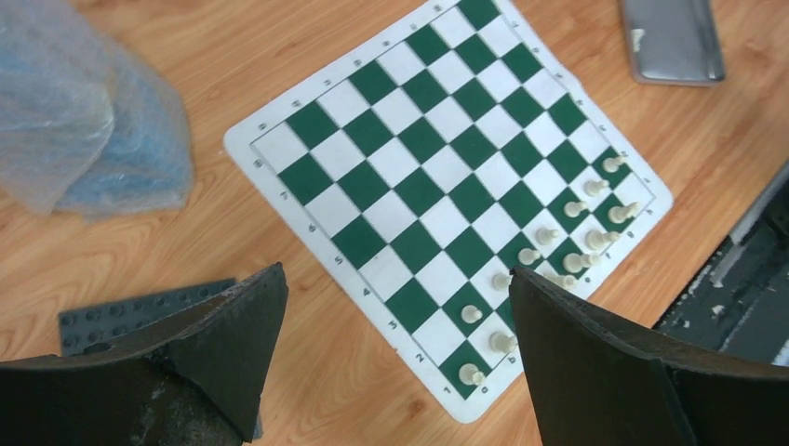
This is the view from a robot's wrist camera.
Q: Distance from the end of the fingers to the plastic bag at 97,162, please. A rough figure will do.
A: ~23 cm.
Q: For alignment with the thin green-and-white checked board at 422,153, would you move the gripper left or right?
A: Right.
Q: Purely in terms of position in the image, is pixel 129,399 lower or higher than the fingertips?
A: Lower.
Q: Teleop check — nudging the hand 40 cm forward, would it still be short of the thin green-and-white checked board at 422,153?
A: No.
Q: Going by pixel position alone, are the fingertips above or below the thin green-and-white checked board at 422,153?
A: Below.
